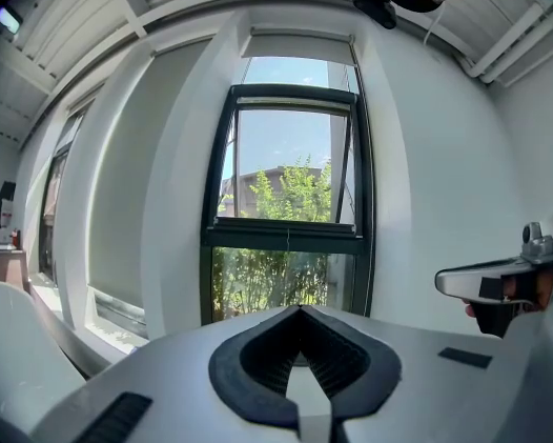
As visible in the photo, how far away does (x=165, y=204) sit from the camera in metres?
0.460

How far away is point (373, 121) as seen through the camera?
2.060 feet

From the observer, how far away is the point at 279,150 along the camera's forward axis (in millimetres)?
898

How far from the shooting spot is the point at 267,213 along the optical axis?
87.1 cm

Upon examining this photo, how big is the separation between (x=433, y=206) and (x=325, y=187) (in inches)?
21.88

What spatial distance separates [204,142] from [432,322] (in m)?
1.111

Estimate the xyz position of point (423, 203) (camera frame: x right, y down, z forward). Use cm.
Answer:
(46.2, -6.3, 38.0)

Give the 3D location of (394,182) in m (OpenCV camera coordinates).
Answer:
(0.438, -0.152, 0.491)

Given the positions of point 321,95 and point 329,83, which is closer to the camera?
point 321,95

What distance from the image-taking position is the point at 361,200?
671mm

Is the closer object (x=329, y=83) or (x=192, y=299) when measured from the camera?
(x=192, y=299)

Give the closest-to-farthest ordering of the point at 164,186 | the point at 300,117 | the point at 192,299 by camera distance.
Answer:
the point at 164,186 → the point at 192,299 → the point at 300,117

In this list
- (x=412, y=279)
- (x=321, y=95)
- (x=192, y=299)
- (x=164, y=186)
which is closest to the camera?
(x=412, y=279)

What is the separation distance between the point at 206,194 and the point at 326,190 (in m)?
0.617

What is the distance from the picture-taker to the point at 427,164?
1.270 feet

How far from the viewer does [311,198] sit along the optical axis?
85.6 cm

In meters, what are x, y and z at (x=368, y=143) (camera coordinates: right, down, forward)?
(0.441, -0.392, 0.661)

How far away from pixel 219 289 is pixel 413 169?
1.010 metres

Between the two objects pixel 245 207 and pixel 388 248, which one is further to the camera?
pixel 245 207

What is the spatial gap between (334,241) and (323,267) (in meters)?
0.181

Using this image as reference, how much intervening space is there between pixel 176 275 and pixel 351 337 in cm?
61.5

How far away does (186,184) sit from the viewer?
1.852 feet

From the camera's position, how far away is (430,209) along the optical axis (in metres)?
0.370
